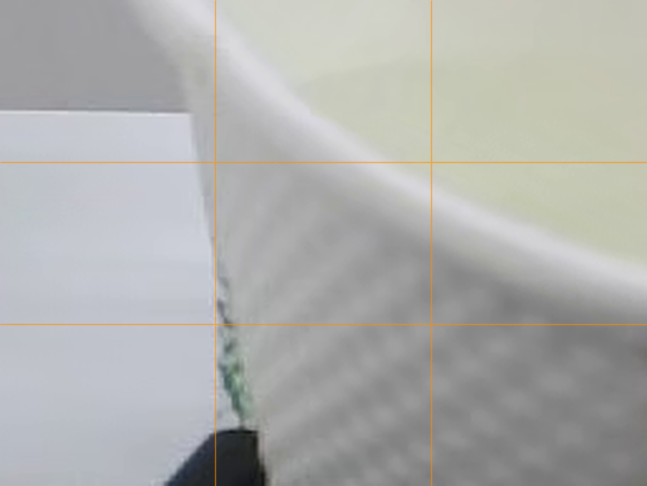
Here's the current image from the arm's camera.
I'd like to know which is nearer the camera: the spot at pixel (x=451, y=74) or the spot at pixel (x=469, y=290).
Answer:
the spot at pixel (x=469, y=290)
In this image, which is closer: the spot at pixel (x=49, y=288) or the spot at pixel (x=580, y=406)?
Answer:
the spot at pixel (x=580, y=406)
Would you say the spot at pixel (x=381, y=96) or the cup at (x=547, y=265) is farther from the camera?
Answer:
the spot at pixel (x=381, y=96)
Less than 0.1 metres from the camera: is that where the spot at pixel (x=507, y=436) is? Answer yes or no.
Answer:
yes
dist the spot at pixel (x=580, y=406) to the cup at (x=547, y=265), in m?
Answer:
about 0.009 metres
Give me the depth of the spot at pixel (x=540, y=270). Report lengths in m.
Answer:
about 0.065 metres
